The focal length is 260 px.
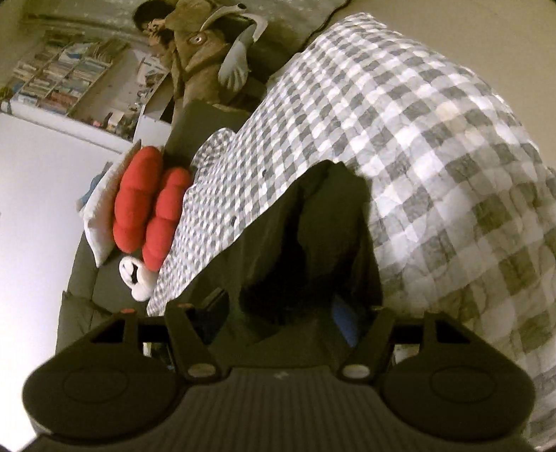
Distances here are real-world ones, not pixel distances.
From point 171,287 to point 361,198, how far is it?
2.002ft

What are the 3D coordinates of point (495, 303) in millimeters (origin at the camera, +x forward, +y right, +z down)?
(77, 90, 32)

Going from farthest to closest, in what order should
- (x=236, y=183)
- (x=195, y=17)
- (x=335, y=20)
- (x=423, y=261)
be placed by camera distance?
(x=335, y=20)
(x=195, y=17)
(x=236, y=183)
(x=423, y=261)

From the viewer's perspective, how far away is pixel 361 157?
0.572 feet

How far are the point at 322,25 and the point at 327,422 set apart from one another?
1.898m

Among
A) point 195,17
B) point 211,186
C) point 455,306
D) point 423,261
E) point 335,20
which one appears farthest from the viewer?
point 335,20

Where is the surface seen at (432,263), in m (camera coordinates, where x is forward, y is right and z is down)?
(0.109, 0.074, 0.018)

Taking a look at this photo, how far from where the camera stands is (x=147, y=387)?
0.046 meters

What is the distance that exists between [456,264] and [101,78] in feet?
6.877

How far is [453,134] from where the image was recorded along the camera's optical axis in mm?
119

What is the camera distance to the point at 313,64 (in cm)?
30.1

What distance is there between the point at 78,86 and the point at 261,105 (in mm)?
1629

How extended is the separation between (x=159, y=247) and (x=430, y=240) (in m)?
0.740

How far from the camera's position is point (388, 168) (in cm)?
15.0

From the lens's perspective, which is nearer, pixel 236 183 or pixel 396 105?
pixel 396 105

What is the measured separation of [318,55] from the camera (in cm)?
29.8

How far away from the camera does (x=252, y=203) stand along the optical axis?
1.028 feet

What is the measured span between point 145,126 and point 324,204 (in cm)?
136.5

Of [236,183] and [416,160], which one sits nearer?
[416,160]

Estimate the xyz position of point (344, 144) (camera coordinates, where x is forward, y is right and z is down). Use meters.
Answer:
(0.197, 0.052, -0.065)

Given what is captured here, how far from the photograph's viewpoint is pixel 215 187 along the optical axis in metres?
0.489

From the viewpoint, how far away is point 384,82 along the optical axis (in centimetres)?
17.8
